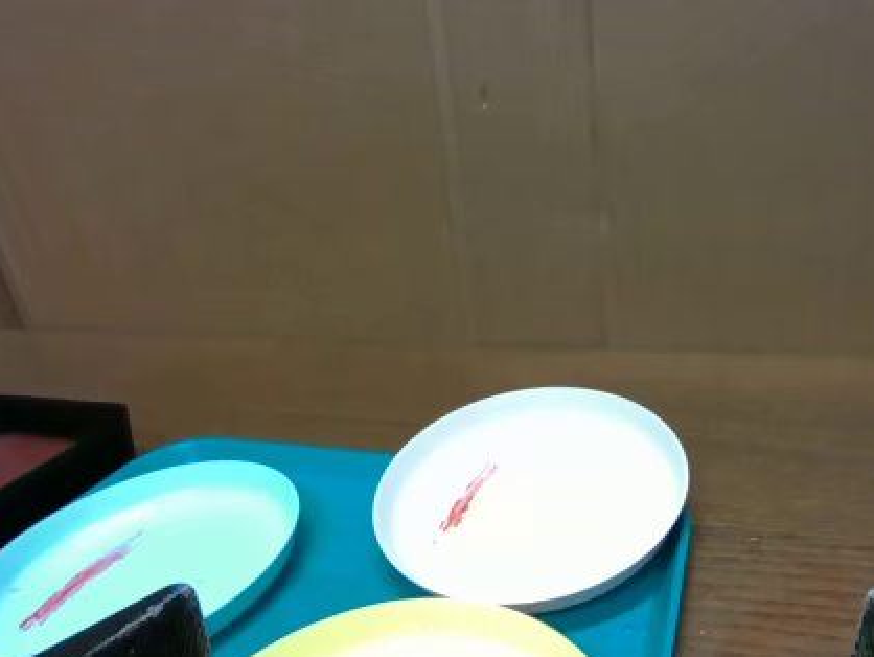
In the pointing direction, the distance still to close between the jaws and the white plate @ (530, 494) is 282 millimetres.
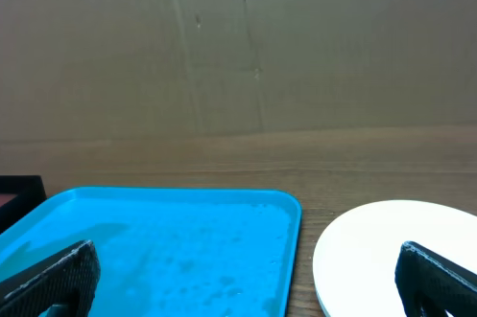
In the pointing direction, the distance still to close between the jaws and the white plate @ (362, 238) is 177 millimetres.
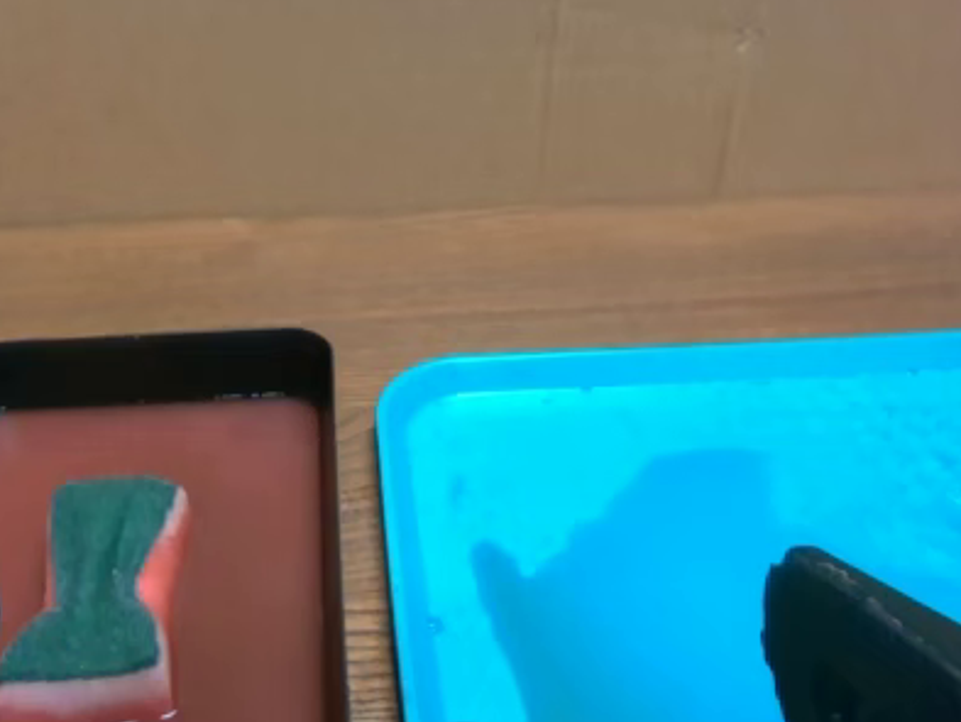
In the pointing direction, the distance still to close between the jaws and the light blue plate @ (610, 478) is 213 millimetres.
